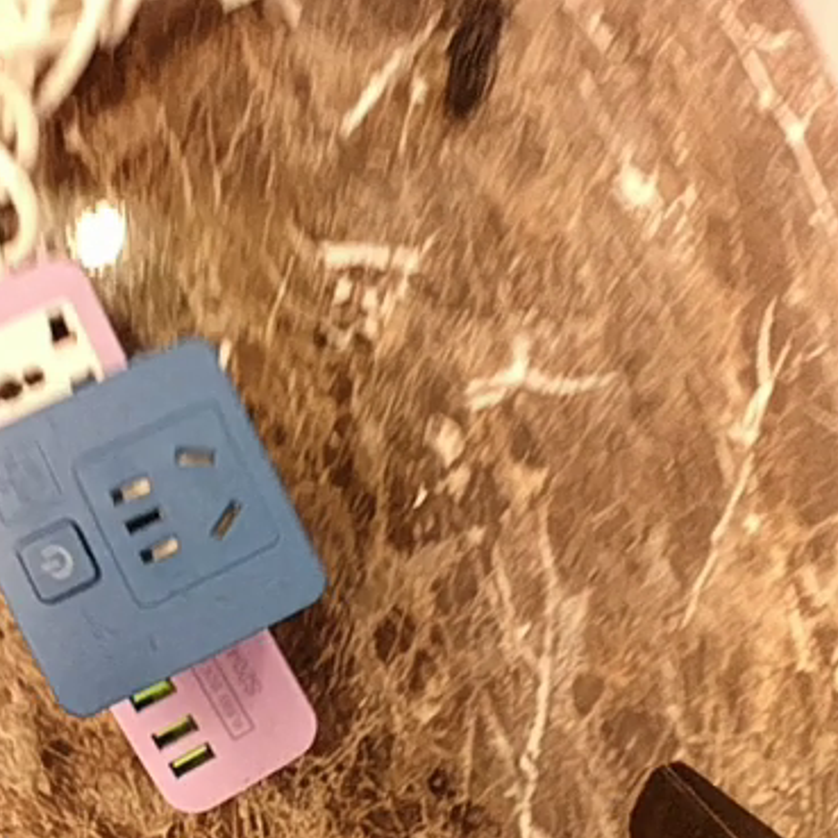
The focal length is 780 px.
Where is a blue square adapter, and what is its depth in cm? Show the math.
Position in the image: (141, 537)
Endpoints: (2, 591), (270, 461)
Size in pixels = sqrt((270 - 2)**2 + (591 - 461)**2) = 298 px
Physical size ~ 5.8 cm
Depth = focal length * physical size / size in pixels = 780 * 5.8 / 298 = 15.2 cm
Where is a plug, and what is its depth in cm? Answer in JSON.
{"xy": [237, 707], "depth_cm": 20.4}
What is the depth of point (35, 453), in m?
0.143
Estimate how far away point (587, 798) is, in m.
0.264
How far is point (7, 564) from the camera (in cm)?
13.8
